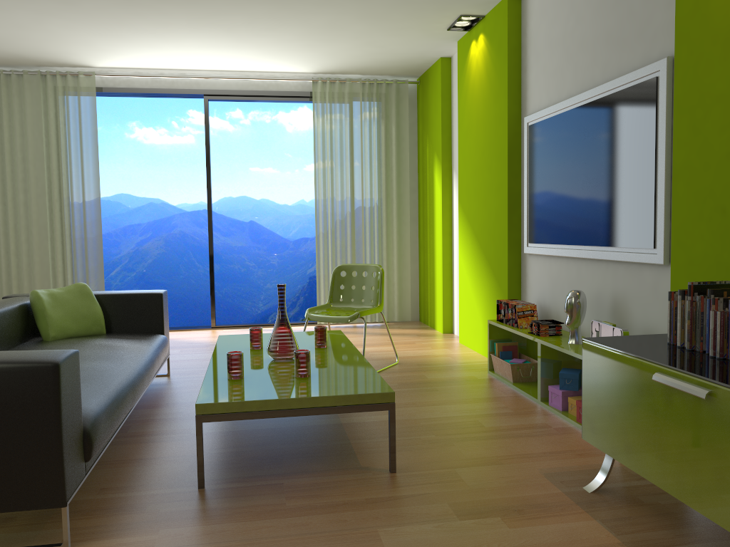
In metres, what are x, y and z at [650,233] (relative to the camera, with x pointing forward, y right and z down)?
(2.99, 1.35, -0.19)

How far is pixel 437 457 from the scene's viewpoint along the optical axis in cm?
283

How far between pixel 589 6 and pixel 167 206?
10.2 meters

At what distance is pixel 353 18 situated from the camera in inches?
190

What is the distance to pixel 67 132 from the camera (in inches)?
243

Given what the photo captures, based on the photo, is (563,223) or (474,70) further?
(474,70)

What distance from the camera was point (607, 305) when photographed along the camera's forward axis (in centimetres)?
344

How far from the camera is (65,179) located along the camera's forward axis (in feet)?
20.3

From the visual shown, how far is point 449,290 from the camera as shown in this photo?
6.12 m

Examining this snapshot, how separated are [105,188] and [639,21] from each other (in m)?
10.7

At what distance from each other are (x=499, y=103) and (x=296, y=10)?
1.64 metres

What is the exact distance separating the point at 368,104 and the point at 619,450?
199 inches

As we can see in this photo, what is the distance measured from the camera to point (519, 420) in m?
3.35

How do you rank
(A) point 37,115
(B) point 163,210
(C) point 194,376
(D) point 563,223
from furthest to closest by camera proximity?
(B) point 163,210
(A) point 37,115
(C) point 194,376
(D) point 563,223

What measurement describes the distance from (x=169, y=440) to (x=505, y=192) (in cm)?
280

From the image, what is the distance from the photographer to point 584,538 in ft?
6.79

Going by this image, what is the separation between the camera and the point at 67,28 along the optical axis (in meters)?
4.95

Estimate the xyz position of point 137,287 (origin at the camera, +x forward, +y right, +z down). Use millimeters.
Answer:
(12191, -4392, 268)

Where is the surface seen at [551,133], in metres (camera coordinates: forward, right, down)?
(3.95, 1.17, -0.88)

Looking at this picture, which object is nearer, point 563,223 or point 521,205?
point 563,223

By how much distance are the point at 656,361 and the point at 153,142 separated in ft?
38.1

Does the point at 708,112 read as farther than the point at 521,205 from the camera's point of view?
No

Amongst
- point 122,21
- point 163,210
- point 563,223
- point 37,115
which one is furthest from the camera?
point 163,210
